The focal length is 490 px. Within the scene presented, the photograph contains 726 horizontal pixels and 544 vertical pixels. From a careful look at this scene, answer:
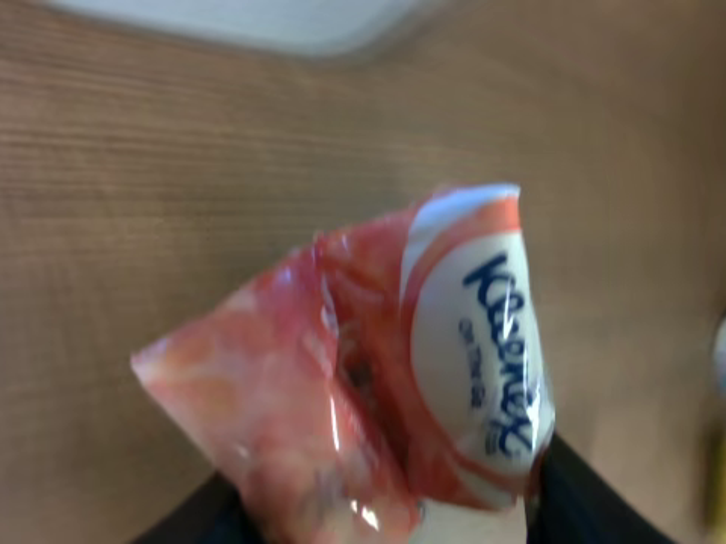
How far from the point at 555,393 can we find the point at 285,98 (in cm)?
18.8

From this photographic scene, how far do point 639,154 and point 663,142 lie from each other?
3.8 centimetres

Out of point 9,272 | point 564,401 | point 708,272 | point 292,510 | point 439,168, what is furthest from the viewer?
point 708,272

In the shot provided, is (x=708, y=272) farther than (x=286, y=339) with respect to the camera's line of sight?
Yes

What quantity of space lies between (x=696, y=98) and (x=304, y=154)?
1.089 ft

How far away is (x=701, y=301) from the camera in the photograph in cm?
35.2

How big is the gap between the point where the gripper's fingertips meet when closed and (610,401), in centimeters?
22.7

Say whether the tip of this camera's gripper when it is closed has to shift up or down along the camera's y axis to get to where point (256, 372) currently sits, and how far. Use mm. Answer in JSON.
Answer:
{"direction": "up", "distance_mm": 20}

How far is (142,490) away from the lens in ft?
0.43

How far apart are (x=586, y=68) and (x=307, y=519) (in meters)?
0.26

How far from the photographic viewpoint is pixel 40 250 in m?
0.12

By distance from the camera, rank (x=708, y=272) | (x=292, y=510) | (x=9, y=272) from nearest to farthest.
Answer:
(x=292, y=510) → (x=9, y=272) → (x=708, y=272)

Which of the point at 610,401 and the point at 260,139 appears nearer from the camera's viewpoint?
the point at 260,139

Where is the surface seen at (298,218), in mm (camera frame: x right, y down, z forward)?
(-19, -16, 153)

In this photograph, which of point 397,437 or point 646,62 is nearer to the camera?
point 397,437

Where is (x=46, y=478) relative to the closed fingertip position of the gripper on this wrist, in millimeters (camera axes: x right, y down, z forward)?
(-80, 13, 24)

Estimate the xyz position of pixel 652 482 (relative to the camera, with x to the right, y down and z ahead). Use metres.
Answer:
(0.194, 0.142, 0.310)

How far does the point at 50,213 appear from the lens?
117 millimetres

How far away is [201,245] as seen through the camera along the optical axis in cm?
13.7

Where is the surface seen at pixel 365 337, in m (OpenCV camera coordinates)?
(0.001, 0.010, 0.074)

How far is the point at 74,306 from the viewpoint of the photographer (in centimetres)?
12.1

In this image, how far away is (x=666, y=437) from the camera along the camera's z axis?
1.053ft

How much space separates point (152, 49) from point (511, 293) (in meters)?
0.11

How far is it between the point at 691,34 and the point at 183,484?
16.25 inches

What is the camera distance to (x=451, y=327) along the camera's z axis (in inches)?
2.70

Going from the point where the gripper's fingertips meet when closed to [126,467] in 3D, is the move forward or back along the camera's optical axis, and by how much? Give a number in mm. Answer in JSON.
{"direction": "forward", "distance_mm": 33}

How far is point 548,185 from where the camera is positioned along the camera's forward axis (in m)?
0.23
